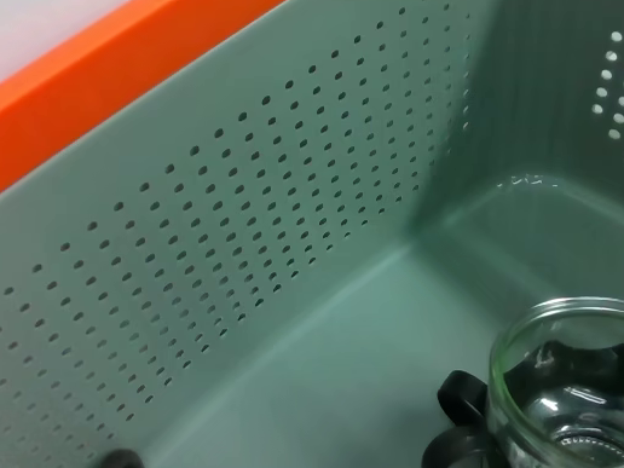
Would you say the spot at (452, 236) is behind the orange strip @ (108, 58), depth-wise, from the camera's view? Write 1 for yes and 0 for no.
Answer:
1
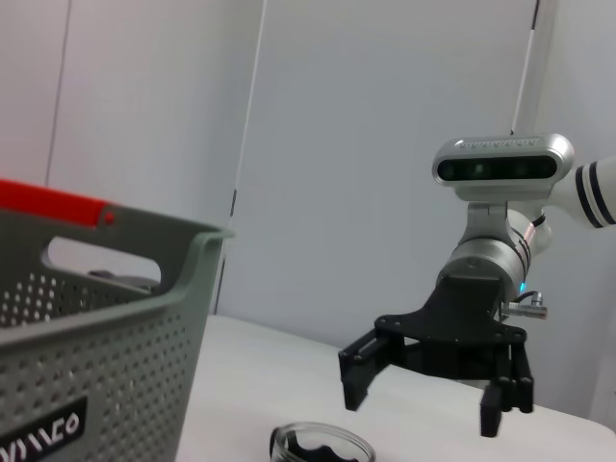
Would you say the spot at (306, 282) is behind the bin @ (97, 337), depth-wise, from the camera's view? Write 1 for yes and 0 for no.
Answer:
1
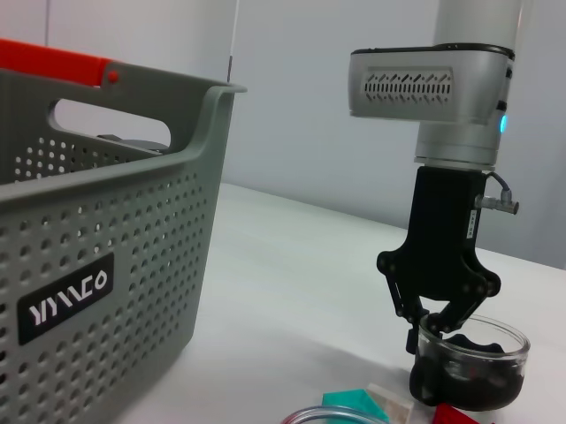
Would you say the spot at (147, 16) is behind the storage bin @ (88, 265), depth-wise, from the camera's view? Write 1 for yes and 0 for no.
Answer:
1
